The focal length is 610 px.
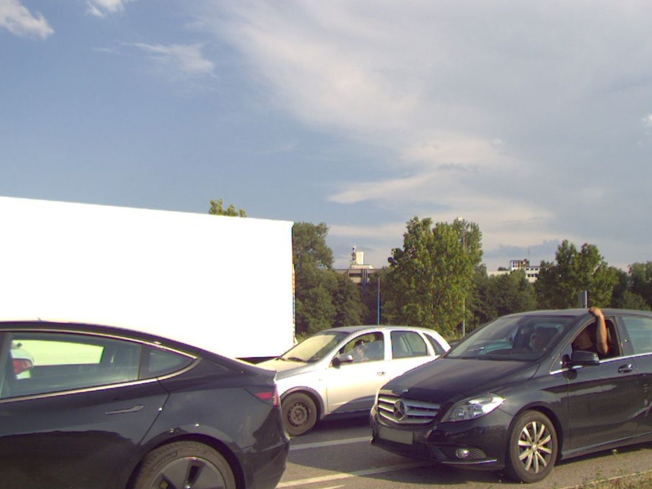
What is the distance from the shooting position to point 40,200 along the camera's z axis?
9.87 meters

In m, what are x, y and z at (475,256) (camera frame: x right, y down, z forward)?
(10.51, 0.81, 42.42)

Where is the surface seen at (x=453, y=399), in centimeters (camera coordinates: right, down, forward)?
(115, 133, 532)

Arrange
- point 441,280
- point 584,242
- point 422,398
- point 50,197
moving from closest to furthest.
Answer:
point 422,398
point 50,197
point 441,280
point 584,242

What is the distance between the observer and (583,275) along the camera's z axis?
4652cm

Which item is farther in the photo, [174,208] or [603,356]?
[174,208]

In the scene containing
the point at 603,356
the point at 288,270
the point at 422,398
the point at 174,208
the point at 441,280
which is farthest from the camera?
the point at 441,280

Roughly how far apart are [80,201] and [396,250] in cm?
3348

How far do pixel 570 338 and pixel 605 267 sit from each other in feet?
147

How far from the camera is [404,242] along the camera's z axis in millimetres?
43031

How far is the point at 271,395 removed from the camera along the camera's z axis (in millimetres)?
4213

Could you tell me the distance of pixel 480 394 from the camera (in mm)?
5291

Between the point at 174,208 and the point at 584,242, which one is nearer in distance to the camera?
the point at 174,208

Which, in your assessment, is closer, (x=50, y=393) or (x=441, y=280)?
(x=50, y=393)

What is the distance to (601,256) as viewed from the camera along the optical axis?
48.5 m

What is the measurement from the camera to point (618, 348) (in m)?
6.27

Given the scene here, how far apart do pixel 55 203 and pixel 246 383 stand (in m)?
7.19

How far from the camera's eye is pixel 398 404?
555 cm

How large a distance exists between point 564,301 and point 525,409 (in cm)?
4515

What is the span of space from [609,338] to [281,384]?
4038mm

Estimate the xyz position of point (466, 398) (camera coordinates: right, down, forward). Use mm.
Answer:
(1251, 1309, 5279)

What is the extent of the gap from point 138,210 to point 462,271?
35.0m

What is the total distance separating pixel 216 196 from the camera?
3494 cm
